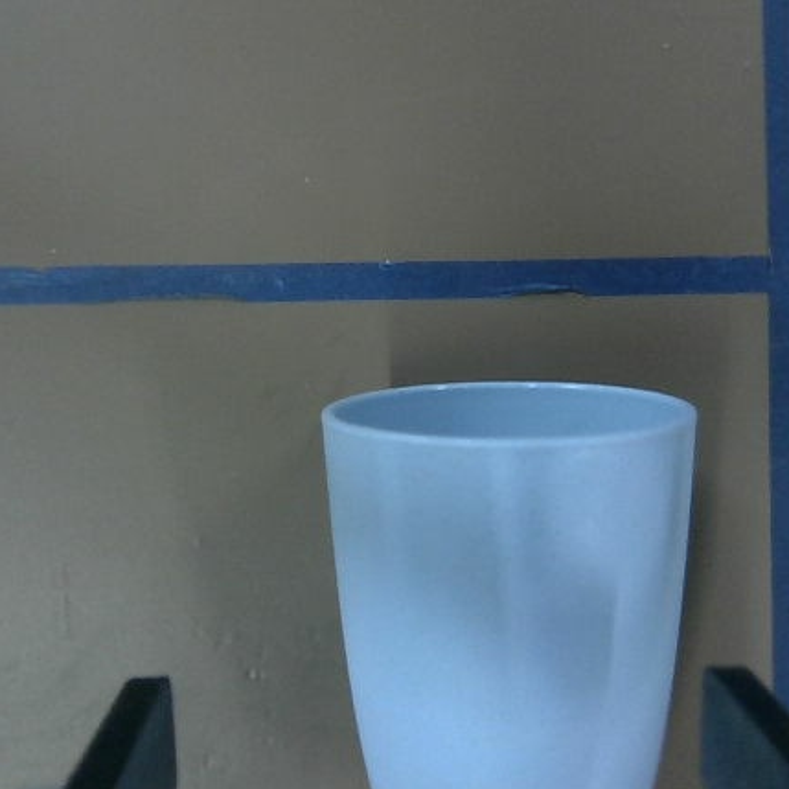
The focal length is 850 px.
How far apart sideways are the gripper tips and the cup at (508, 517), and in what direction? 1.3 centimeters to the right
